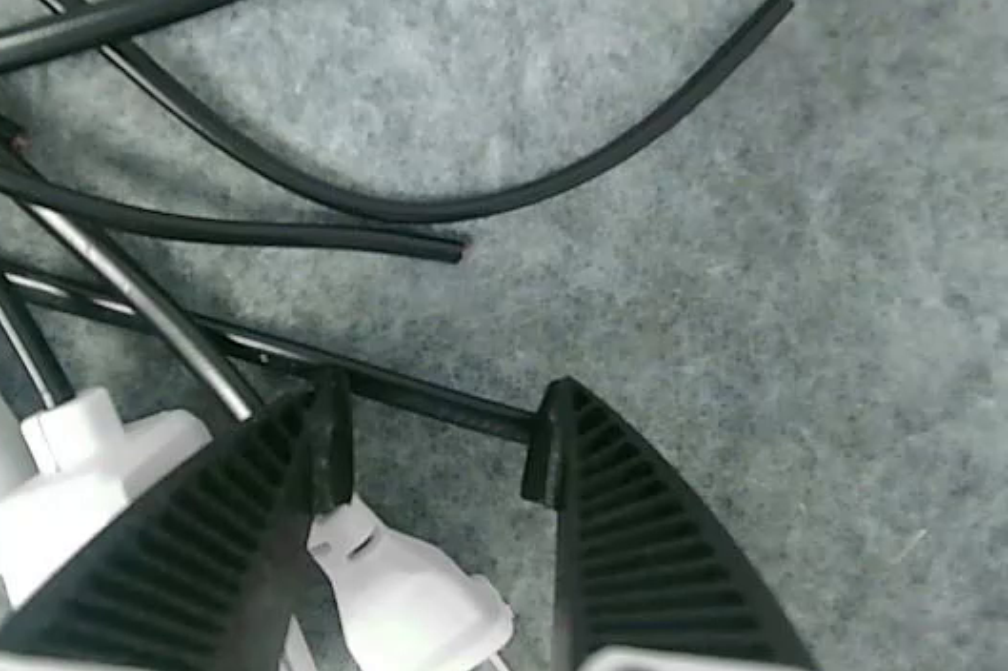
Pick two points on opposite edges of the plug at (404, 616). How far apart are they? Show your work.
Real span ≈ 2.3 cm
Edges: (345, 639), (488, 585)
Span in pixels = √((488 − 345)² + (639 − 585)²) = 153 px
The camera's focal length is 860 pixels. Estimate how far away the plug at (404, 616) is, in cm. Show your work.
Distance = focal length × real span / span in pixels = 860 × 2.3 / 153 = 12.9 cm
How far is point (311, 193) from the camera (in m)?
0.125
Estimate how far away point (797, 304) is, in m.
0.138
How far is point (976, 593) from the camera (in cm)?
14.7
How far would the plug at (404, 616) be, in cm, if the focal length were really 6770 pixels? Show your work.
Distance = focal length × real span / span in pixels = 6770 × 2.3 / 153 = 101.8 cm
